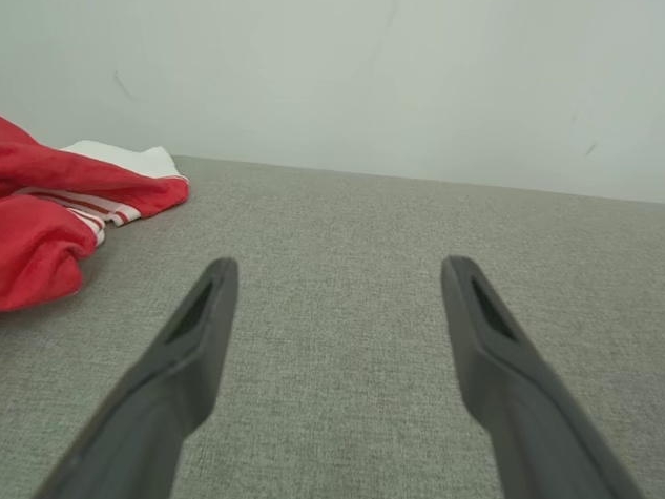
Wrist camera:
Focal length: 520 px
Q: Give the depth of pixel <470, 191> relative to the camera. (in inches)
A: 16.7 inches.
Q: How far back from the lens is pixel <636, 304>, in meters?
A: 0.289 meters.
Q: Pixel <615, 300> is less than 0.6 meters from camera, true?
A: Yes.
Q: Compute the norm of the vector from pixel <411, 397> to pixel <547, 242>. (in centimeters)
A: 17.9 centimeters.
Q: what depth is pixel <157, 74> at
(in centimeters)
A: 57.3 centimeters.
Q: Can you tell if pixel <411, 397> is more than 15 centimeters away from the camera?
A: Yes.
